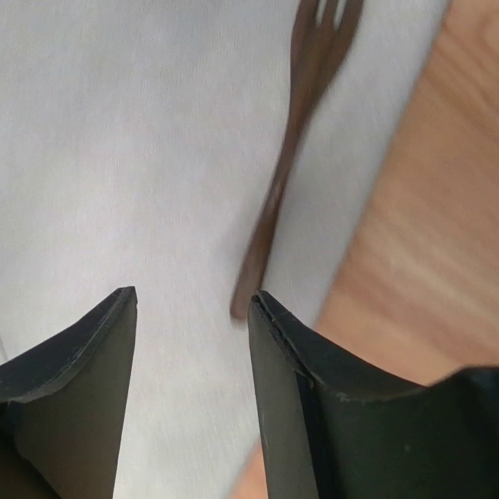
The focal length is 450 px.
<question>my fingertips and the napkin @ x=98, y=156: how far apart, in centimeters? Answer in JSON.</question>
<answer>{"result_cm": 10.1}</answer>
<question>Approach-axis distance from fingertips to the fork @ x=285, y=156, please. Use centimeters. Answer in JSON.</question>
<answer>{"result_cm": 7.0}</answer>
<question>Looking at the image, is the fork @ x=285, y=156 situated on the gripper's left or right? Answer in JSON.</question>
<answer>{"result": "right"}</answer>
